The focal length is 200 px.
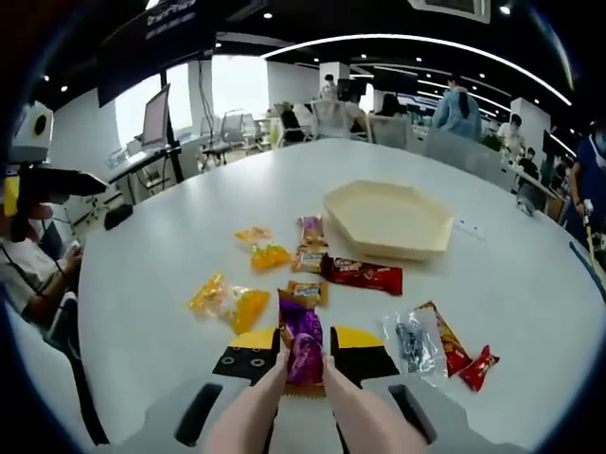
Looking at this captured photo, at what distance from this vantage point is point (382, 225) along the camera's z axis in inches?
11.43

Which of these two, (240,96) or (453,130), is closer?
(453,130)

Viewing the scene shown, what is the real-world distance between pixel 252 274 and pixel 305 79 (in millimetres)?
6617

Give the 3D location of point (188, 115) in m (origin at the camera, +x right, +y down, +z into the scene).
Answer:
(-2.621, -2.640, 3.297)

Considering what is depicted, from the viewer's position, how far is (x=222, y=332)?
0.529 ft

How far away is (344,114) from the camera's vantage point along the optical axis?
1.696 m

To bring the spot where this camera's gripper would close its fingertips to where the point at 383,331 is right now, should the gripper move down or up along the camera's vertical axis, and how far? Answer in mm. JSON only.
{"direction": "down", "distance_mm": 36}

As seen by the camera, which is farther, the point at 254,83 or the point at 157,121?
the point at 254,83

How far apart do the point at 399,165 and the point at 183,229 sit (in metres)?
0.650

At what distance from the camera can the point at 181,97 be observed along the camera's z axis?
116.36 inches

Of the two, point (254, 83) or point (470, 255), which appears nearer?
point (470, 255)

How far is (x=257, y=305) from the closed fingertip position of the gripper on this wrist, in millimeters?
79

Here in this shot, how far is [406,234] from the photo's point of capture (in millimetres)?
269

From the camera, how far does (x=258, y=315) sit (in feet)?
0.587

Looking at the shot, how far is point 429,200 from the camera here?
0.311 meters

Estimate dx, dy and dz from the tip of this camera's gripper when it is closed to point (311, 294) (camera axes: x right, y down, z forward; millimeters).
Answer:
(-7, 4, 63)

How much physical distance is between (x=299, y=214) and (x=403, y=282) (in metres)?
0.196

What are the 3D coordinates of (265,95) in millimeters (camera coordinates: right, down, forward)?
(-1112, -3758, 4354)

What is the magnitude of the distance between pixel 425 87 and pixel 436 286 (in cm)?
703.0

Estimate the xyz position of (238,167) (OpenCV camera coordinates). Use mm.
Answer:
(-215, -209, 577)

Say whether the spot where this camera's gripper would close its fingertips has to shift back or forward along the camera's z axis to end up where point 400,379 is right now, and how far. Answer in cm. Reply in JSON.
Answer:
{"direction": "back", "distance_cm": 7.5}

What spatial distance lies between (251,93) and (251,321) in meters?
5.563

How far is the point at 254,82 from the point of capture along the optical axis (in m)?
3.964

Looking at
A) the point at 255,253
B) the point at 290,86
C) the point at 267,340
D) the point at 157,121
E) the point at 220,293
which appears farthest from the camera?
the point at 290,86

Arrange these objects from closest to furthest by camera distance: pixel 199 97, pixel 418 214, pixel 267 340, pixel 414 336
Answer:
pixel 267 340 < pixel 414 336 < pixel 418 214 < pixel 199 97

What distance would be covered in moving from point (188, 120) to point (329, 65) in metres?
4.119

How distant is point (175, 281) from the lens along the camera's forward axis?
20.9 centimetres
